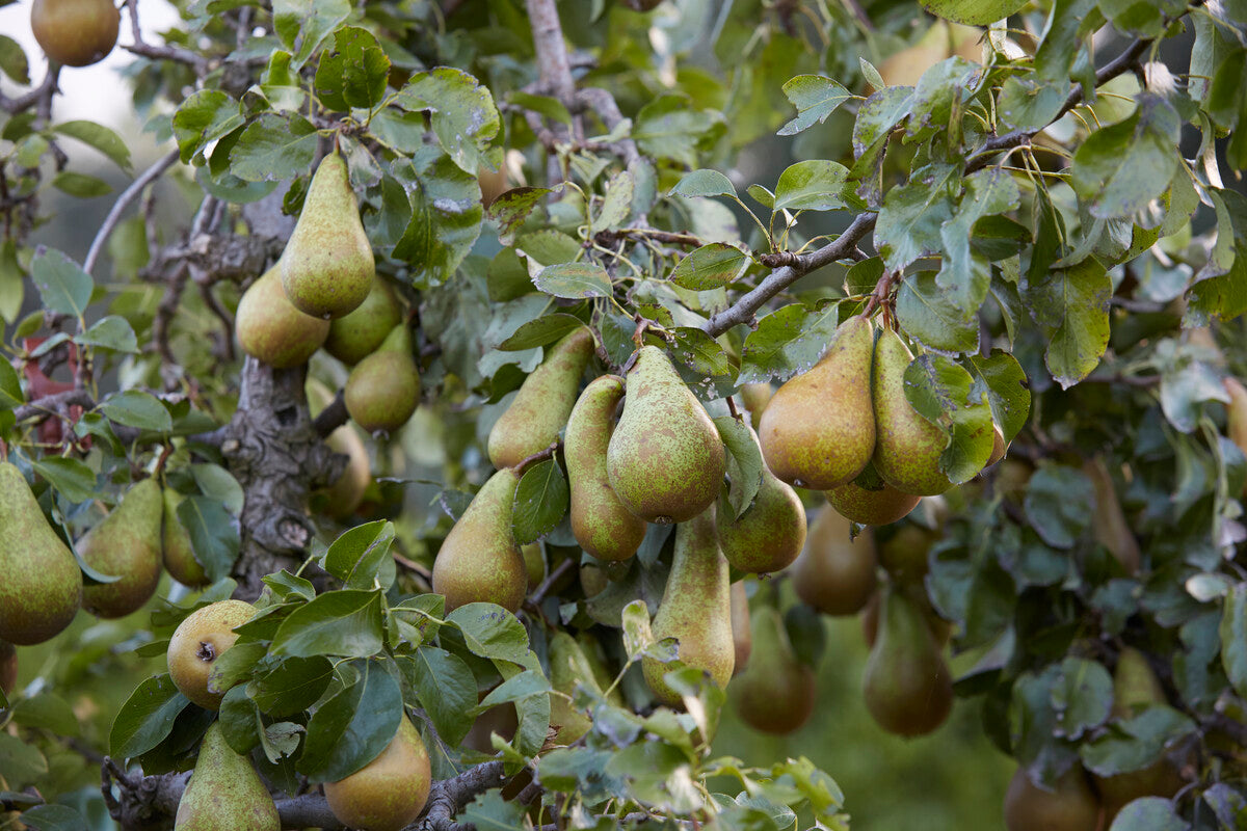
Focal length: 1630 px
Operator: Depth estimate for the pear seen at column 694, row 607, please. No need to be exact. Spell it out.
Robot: Ninety-five centimetres.
